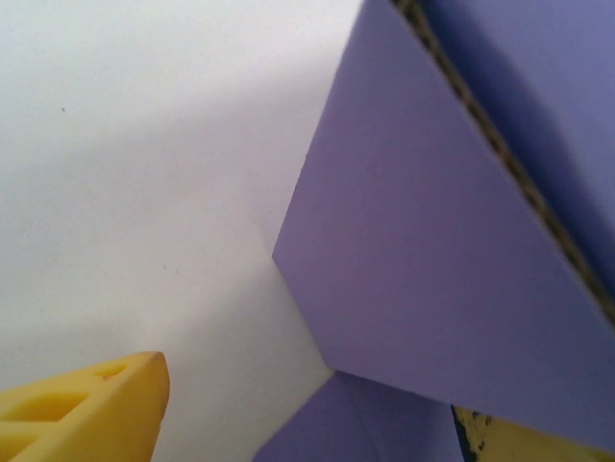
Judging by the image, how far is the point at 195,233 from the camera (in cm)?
12.7

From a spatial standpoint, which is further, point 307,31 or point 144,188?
point 307,31

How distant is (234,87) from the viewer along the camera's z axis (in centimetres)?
14.9

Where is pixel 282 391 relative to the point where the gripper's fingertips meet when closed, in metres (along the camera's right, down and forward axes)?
(-0.009, 0.014, 0.021)

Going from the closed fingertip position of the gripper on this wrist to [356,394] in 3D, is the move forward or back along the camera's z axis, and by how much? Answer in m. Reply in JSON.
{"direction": "forward", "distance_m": 0.024}

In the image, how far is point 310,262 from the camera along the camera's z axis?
0.301ft

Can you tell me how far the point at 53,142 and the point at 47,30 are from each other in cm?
5.2

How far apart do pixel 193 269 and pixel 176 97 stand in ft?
0.22

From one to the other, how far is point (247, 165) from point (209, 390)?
7.7cm

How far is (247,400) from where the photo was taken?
11.2 cm

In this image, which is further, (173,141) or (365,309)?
(173,141)

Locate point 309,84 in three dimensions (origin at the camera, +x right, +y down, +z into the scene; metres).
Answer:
(0.002, -0.060, 0.155)

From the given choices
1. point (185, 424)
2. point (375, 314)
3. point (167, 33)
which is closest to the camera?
point (375, 314)

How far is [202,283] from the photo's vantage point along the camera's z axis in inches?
4.80

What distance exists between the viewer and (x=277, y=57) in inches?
6.20

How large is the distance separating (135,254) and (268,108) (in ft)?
0.24

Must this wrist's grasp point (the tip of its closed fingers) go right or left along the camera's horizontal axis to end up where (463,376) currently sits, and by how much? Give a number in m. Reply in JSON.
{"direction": "right", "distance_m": 0.021}

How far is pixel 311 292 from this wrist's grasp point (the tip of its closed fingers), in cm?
2.0

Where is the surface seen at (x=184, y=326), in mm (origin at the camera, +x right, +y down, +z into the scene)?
(-37, 30, 117)

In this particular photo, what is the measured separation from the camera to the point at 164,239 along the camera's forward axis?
125 millimetres

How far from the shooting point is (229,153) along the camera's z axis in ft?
0.46

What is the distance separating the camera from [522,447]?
6.3 centimetres

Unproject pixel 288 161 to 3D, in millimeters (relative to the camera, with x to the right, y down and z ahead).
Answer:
(-6, -26, 141)

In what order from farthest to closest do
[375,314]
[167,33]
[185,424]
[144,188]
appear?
1. [167,33]
2. [144,188]
3. [185,424]
4. [375,314]

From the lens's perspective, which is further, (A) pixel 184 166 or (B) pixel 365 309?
(A) pixel 184 166

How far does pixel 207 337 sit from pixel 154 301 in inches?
0.79

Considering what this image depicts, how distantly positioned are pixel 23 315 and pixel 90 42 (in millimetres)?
106
